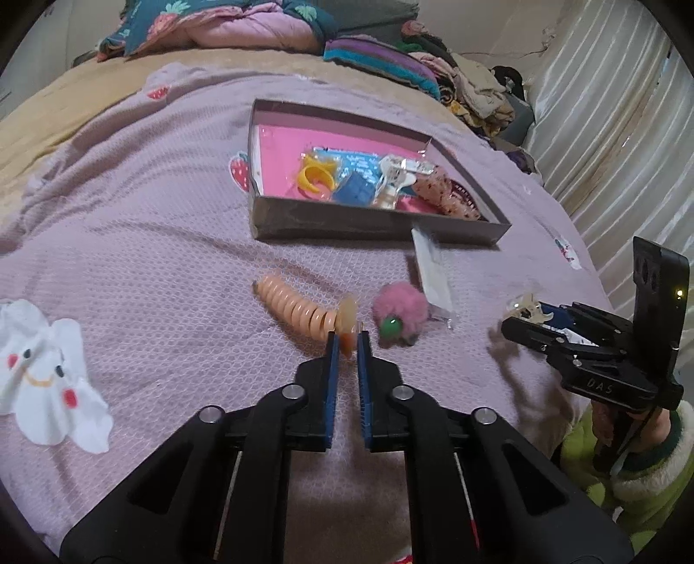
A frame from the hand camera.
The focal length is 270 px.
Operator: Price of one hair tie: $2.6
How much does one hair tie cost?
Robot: One hair tie costs $2.6.
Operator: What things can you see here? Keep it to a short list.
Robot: Coiled peach item, pink fluffy item, open box of small items, two black grippers, bedspread, folded bedding, pile of clothes, curtain
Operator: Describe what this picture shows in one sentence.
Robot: A black gripper reaches toward a peach-coloured coiled item and a pink fluffy item on a bed, with an open box of small things behind them and another handheld gripper at the right.
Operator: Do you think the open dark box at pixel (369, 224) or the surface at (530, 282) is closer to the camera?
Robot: The open dark box at pixel (369, 224)
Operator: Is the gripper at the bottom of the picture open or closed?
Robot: Nearly closed, with a small gap
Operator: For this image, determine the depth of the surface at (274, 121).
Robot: 311 mm
